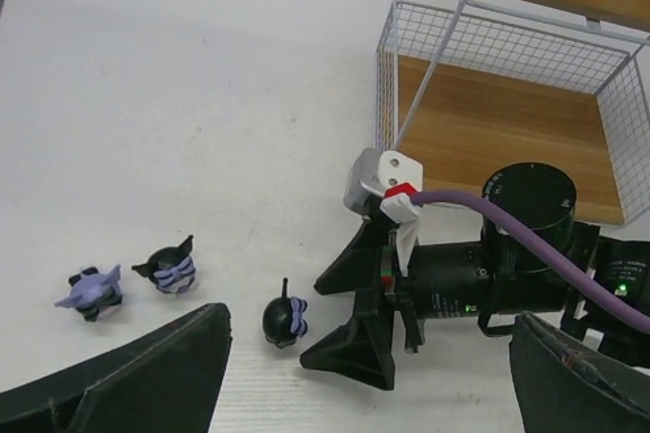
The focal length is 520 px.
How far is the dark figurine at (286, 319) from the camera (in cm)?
40.4
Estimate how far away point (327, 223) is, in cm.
50.4
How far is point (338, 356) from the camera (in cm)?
39.9
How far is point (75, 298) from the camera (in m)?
0.384
